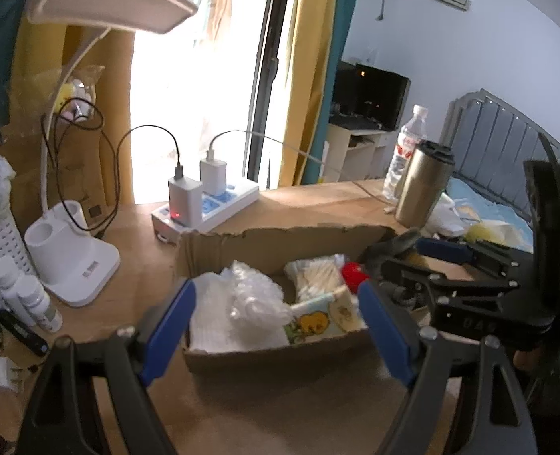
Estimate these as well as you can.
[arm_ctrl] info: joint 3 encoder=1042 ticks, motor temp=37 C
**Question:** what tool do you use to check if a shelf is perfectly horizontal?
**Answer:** a spirit level

**Question:** Is the point at (311, 322) less than 9.4 centimetres away from where the picture was taken? Yes or no?
**Answer:** No.

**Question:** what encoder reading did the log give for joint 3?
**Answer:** 1042 ticks

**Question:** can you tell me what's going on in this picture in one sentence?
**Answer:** a gripper with blue-banded black fingers is facing an open box of mixed items on a table, with a window, a bottle and a tumbler behind it.

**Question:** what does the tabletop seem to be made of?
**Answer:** wood, or something wood-look

**Question:** Please tell me the depth of the point at (249, 310) as seen from the camera. Spell it out.
**Answer:** Sixteen centimetres.

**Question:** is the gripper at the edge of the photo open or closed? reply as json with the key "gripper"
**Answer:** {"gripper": "open"}

